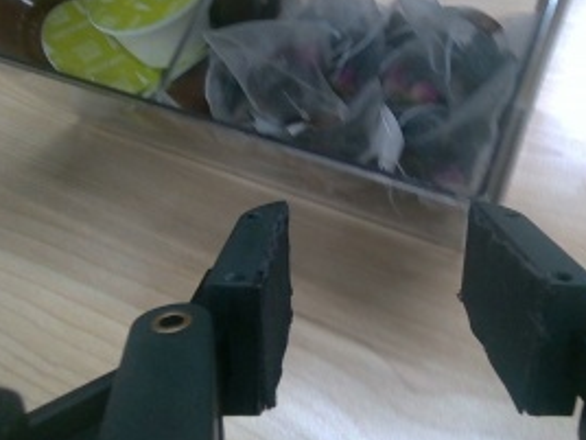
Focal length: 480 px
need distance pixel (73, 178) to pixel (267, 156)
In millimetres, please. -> 133 millimeters
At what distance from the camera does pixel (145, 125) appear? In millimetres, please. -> 264 millimeters
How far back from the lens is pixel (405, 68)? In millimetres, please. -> 184 millimeters
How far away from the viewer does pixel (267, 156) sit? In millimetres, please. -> 211 millimeters
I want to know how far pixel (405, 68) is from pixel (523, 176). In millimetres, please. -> 105 millimeters
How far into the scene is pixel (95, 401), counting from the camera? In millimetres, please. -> 64 millimeters
